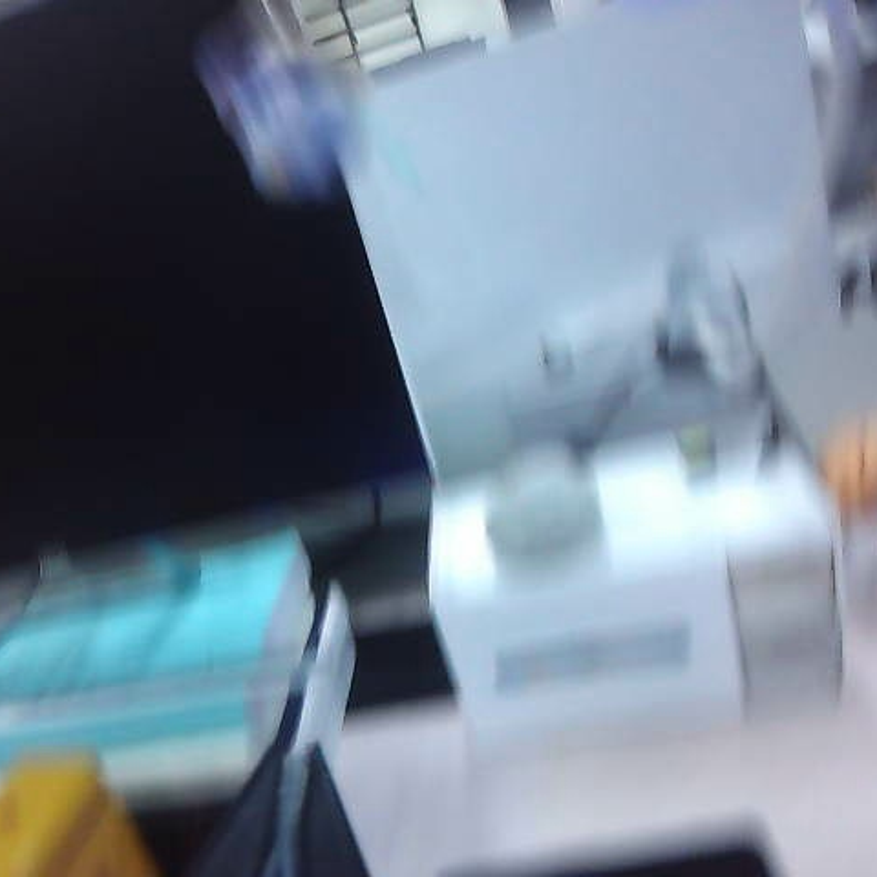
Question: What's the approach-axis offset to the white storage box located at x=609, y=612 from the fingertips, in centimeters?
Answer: 31.2cm

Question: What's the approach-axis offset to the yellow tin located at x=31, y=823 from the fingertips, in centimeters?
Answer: 19.0cm

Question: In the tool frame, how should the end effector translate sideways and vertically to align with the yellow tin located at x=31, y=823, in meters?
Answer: left: 0.165m; down: 0.303m

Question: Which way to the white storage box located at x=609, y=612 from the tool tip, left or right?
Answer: right

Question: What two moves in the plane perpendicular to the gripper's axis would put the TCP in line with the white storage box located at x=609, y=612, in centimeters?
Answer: right: 14.6cm; down: 27.1cm

